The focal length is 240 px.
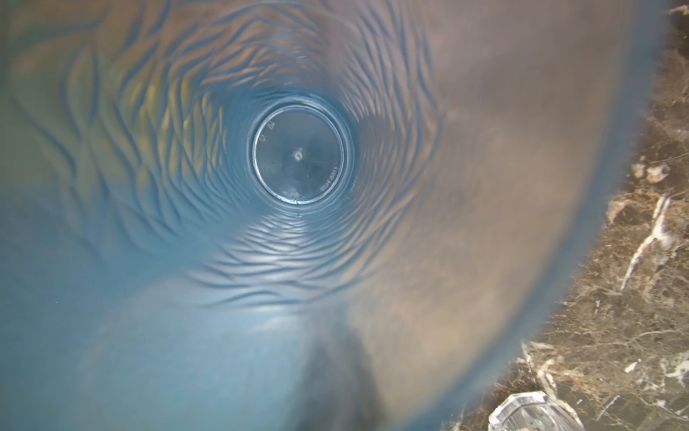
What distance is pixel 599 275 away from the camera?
184mm

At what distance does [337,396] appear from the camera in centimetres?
8.0

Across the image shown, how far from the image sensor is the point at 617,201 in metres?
0.17

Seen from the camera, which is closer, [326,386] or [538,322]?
[326,386]

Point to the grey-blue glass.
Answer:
(298, 156)

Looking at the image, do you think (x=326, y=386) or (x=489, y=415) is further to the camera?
(x=489, y=415)

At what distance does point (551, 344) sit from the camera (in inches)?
7.53

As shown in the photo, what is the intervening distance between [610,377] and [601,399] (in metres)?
0.02

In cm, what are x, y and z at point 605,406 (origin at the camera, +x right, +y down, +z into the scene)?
(22.2, 15.3, 20.4)

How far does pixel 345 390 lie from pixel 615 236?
227 millimetres

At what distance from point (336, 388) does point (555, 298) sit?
0.19m

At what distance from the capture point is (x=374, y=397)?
0.09 meters

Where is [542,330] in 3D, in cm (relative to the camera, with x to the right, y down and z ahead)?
(15.5, 8.6, 18.9)

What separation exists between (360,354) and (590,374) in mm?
231

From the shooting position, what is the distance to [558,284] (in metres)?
0.18

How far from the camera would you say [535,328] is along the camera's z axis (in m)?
0.19

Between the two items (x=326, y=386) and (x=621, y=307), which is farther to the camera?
(x=621, y=307)

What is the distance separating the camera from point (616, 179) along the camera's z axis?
0.17 m
